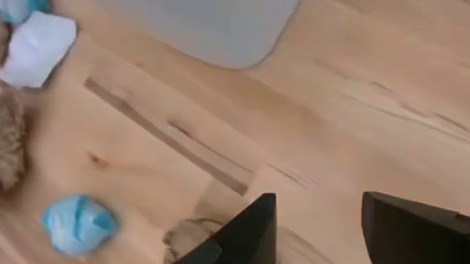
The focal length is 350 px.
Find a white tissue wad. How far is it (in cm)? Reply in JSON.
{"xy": [43, 37], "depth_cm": 35.1}
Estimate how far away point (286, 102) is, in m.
0.29
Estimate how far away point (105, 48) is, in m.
0.34
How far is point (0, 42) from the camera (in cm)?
36.7
